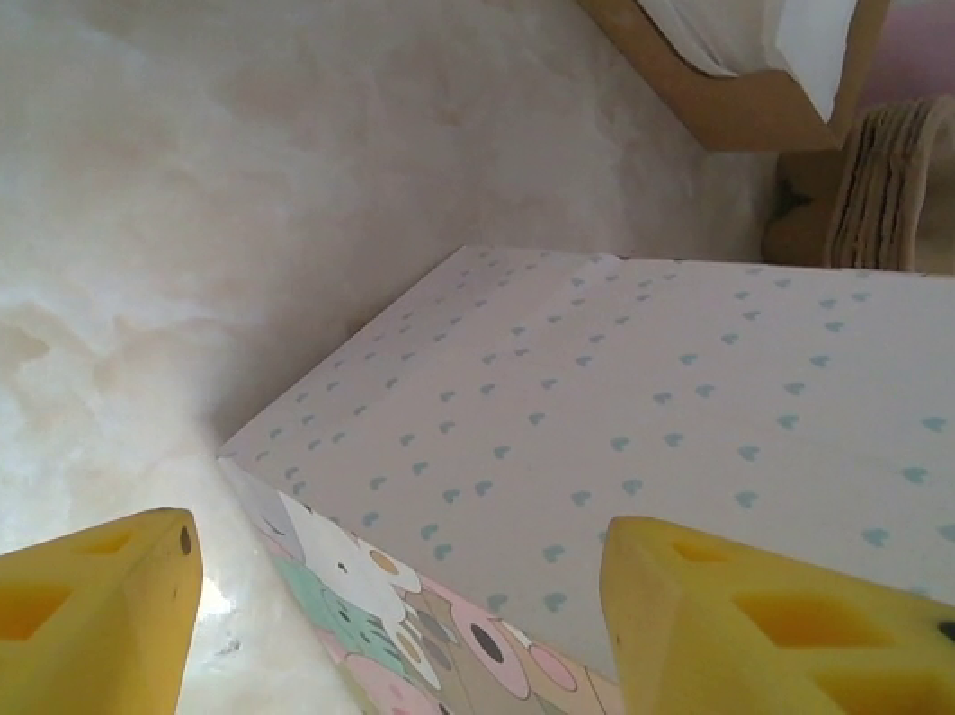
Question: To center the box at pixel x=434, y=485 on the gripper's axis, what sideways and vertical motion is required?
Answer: Move the gripper 0.7 centimeters to the right and 3.1 centimeters down.

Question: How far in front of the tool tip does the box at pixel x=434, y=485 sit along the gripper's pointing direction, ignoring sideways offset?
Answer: I'd say 4.7 centimeters.

